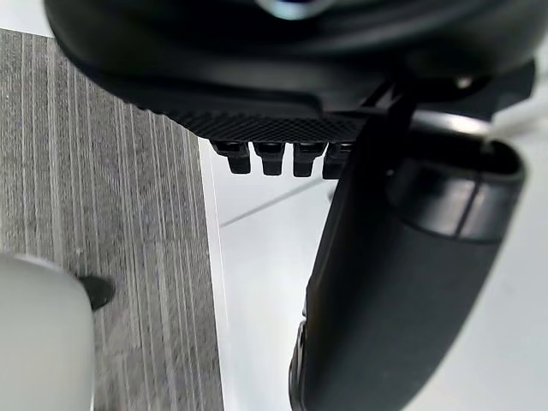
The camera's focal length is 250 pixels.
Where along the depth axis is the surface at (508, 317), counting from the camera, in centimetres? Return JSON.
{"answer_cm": 13.0}
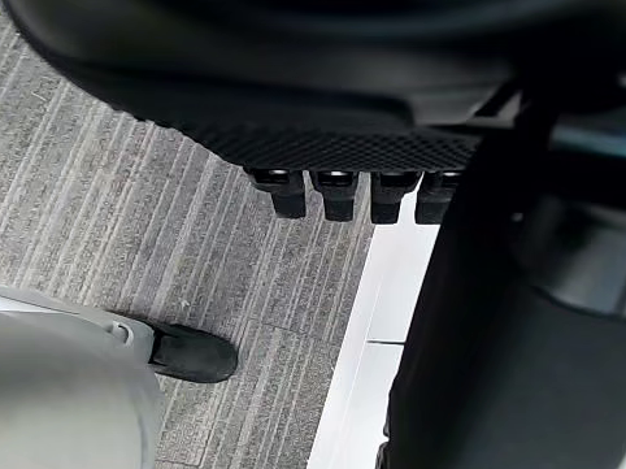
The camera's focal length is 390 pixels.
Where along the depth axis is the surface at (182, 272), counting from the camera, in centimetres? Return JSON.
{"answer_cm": 58.2}
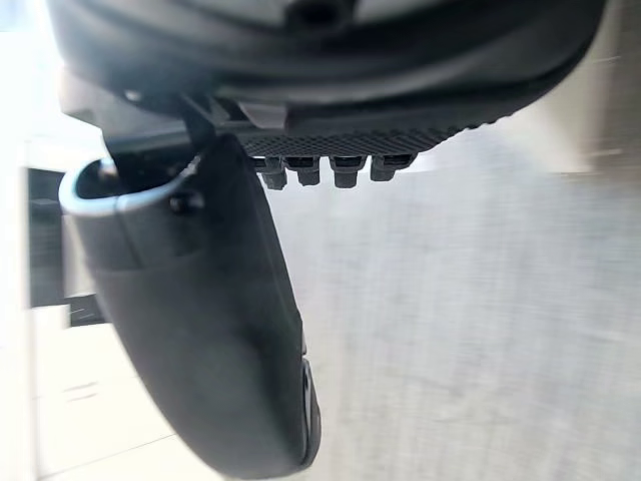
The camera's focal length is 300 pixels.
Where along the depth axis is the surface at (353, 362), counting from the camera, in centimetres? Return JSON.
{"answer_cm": 88.8}
